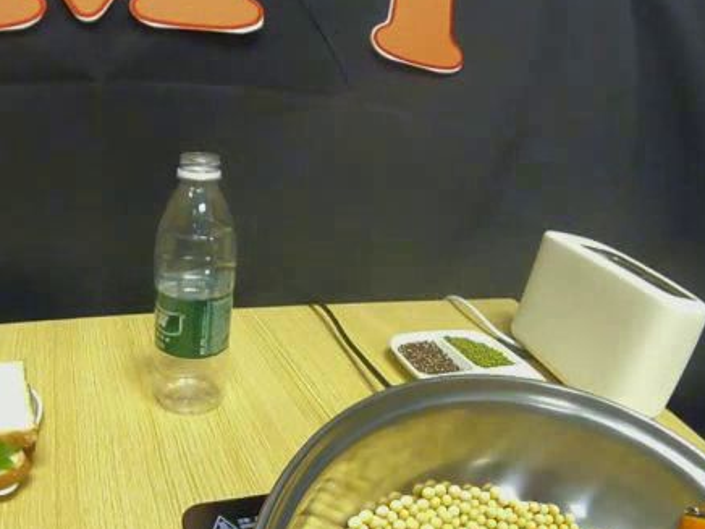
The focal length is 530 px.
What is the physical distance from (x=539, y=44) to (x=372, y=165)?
0.360 meters

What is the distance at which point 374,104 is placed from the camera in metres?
0.608

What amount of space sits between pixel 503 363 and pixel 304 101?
0.395 metres

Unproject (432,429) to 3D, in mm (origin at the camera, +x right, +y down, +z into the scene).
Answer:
(43, 88, 242)

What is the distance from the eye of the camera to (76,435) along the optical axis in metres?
0.332

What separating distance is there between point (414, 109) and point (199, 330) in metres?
0.434

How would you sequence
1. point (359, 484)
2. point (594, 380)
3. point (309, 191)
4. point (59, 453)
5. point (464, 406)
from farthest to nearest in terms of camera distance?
point (309, 191) → point (594, 380) → point (59, 453) → point (464, 406) → point (359, 484)

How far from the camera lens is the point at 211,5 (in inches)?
19.73

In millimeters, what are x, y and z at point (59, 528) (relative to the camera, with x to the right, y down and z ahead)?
(-174, 184, 240)

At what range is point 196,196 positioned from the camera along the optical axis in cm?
35.2

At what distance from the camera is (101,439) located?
13.21 inches

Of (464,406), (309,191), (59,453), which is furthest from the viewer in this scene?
(309,191)

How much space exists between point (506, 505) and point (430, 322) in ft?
1.403

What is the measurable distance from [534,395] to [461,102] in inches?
19.80

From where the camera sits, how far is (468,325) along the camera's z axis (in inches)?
27.01

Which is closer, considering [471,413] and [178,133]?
[471,413]

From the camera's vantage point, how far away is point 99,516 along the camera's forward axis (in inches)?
10.25

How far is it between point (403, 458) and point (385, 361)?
12.05 inches

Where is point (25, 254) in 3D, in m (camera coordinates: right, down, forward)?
(-0.375, -0.028, 0.518)

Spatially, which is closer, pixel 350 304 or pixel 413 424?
pixel 413 424

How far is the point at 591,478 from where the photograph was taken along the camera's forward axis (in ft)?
0.858

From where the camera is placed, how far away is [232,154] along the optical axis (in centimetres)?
57.0

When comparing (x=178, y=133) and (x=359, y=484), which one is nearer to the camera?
(x=359, y=484)
